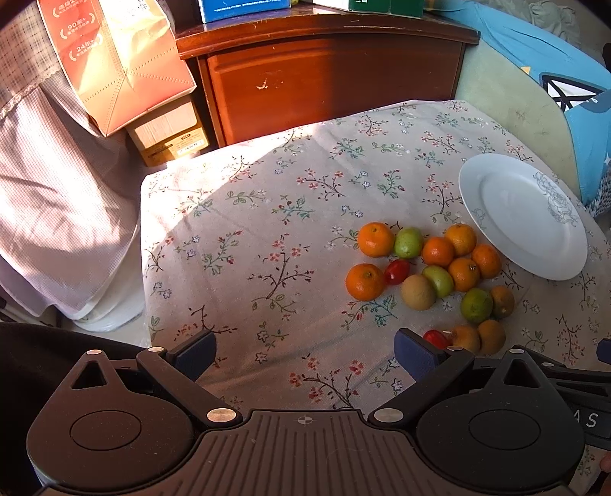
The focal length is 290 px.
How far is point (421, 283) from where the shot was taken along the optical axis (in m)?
0.21

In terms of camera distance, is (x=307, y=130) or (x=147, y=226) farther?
(x=307, y=130)

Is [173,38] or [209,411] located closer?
[209,411]

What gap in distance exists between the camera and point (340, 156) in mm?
341

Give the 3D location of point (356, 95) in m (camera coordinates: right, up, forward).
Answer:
(0.077, 0.262, 0.385)

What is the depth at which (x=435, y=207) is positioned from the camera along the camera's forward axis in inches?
11.42

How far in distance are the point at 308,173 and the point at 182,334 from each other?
0.735 feet

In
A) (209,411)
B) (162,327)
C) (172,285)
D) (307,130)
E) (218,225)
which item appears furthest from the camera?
(307,130)

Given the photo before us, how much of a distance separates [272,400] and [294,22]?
390 millimetres

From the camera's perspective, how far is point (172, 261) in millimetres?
256

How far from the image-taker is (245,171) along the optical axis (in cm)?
33.4

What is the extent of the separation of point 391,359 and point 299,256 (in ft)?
0.40

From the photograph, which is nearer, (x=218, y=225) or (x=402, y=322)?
(x=402, y=322)

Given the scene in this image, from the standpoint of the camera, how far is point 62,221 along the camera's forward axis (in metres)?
0.34

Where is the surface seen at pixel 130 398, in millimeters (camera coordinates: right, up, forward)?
(-47, -36, 60)

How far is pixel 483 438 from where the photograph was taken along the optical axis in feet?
0.15

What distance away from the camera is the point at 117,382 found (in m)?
0.07

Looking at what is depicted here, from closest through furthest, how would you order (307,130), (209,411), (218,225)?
(209,411) < (218,225) < (307,130)

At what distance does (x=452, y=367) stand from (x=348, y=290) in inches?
5.74

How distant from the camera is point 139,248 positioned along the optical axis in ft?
1.66

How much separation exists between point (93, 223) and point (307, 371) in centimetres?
44.3

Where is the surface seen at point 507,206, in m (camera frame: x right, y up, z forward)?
(0.248, 0.071, 0.283)

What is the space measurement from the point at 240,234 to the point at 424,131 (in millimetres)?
315
